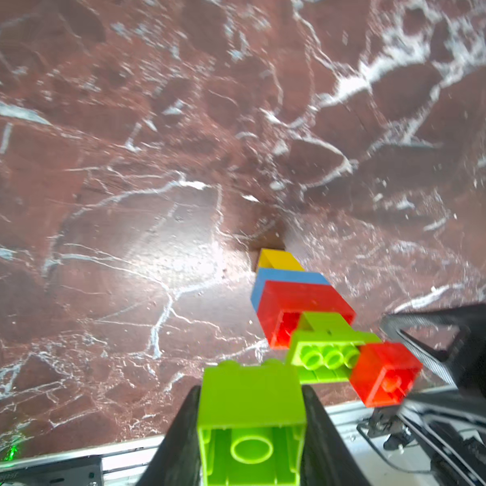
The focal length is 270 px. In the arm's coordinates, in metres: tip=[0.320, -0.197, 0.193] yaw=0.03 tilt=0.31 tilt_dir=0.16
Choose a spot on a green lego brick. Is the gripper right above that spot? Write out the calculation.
Green lego brick: pixel (252, 407)
Going straight down, the gripper lands at: (251, 396)
Gap right in the picture ≈ -0.004 m
Gap up in the picture ≈ 0.011 m (measured in the arm's xy plane; from this camera angle, the point appears below the landing spot)
Picture right, in the arm's axes = (cos(yaw), sin(yaw)) = (cos(0.03), sin(0.03)) = (1.000, 0.030)
Picture up, in the arm's axes = (-sin(yaw), cos(yaw)) = (-0.030, 1.000)
Move = gap right × picture right + gap up × picture up = -0.004 × (1.000, 0.030) + 0.011 × (-0.030, 1.000) = (-0.004, 0.011) m
Goal = tip + move = (0.320, -0.197) + (-0.004, 0.011) = (0.316, -0.186) m
Distance to move = √((-0.004)² + 0.011²) = 0.012 m
Lined up (within 0.02 m)? 0.012 < 0.02, so yes
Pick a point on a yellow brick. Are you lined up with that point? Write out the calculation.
Yellow brick: pixel (274, 258)
Going straight down, the gripper lands at: (251, 396)
Gap right in the picture ≈ 0.071 m
Gap up in the picture ≈ -0.037 m (measured in the arm's xy plane; from this camera angle, the point appears above the landing spot)
Picture right, in the arm's axes = (cos(yaw), sin(yaw)) = (cos(0.03), sin(0.03)) = (1.000, 0.030)
Picture up, in the arm's axes = (-sin(yaw), cos(yaw)) = (-0.030, 1.000)
Move = gap right × picture right + gap up × picture up = 0.071 × (1.000, 0.030) + (-0.037) × (-0.030, 1.000) = (0.072, -0.035) m
Goal = tip + move = (0.320, -0.197) + (0.072, -0.035) = (0.392, -0.232) m
Distance to move = √(0.072² + (-0.035)²) = 0.080 m
Lined up (within 0.02 m)? 0.080 ≥ 0.02, so no
